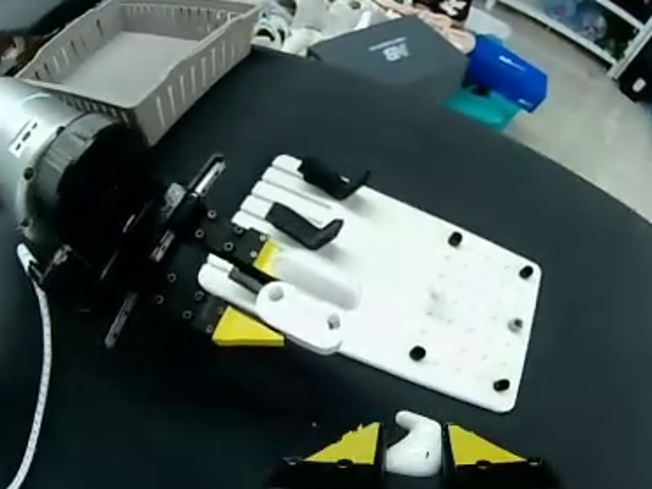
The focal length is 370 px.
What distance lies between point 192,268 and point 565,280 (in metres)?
0.360

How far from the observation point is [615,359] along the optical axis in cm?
29.4

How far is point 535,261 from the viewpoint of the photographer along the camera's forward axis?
1.144ft

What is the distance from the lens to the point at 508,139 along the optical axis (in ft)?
1.443

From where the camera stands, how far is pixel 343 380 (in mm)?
286

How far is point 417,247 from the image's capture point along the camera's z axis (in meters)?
0.339

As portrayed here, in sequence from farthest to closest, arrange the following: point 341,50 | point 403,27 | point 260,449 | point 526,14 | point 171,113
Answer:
point 526,14 > point 403,27 > point 341,50 > point 171,113 > point 260,449

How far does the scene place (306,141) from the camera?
0.408 metres

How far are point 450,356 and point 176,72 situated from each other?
1.344 ft

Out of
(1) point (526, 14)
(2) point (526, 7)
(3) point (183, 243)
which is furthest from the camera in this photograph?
(1) point (526, 14)

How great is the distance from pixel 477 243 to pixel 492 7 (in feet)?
9.993

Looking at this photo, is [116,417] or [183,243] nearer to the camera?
[183,243]

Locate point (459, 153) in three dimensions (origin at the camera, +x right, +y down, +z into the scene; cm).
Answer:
(15.5, -11.2, 41.5)

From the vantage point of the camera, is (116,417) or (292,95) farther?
(292,95)

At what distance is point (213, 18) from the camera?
47.4 centimetres

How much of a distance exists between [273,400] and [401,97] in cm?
39.3

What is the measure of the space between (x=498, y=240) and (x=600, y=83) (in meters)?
2.758

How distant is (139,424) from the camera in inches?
10.26

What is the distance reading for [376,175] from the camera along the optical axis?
0.389 meters

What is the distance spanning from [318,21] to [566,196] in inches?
31.28

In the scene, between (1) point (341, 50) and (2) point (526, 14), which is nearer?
(1) point (341, 50)

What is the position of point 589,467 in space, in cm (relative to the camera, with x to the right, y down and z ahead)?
(24.3, 21.4, 24.0)

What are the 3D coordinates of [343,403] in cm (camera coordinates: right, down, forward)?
(1.0, 12.6, 27.7)
